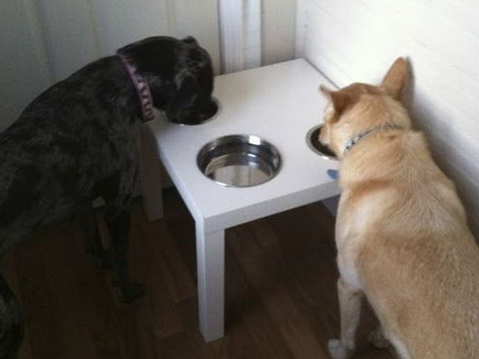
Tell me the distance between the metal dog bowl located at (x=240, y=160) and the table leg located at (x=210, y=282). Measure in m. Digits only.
0.33
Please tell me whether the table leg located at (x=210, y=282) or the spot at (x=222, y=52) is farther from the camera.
spot at (x=222, y=52)
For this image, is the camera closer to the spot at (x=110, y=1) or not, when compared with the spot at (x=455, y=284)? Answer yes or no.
no
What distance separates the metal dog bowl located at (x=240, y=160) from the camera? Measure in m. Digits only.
2.11
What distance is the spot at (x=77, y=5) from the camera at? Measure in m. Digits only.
2.05
